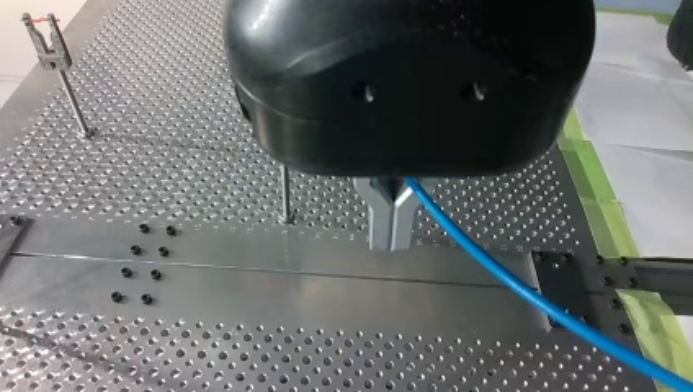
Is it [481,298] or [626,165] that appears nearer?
[481,298]

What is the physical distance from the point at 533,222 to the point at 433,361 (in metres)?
0.238

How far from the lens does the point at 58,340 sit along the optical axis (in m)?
0.476

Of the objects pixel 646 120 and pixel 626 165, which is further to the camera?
pixel 646 120

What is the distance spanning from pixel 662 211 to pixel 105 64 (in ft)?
2.720

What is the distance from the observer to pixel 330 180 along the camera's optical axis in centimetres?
64.2

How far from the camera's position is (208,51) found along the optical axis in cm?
81.4

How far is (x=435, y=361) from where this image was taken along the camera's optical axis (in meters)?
0.492

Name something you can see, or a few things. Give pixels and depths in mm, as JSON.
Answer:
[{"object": "thin post", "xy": [286, 196], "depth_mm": 579}, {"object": "green tape", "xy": [600, 203], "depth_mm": 657}]

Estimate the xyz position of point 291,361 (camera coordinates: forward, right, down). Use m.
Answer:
(0.483, -0.057, 0.150)

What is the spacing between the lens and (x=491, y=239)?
0.601 m

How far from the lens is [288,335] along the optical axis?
0.501m

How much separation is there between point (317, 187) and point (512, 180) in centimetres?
26.3

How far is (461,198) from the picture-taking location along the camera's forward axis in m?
0.640

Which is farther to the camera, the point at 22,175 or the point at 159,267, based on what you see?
the point at 22,175

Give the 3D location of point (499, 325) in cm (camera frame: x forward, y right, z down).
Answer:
(52.4, 15.6, 12.5)

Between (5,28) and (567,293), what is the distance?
974 mm

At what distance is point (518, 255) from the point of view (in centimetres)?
58.8
